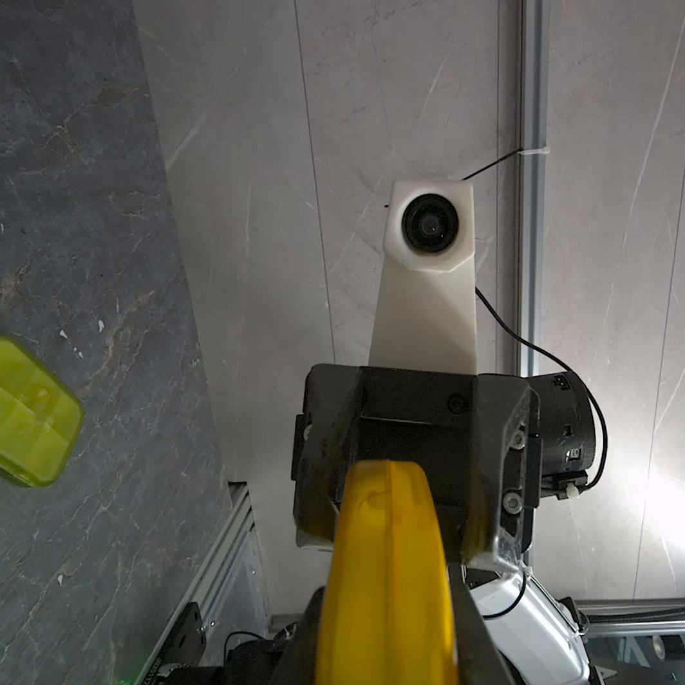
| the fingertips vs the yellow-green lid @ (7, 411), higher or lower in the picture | lower |
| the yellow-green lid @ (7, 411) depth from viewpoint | 29 cm |
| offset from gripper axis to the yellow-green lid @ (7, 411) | left by 25 cm; down by 6 cm |
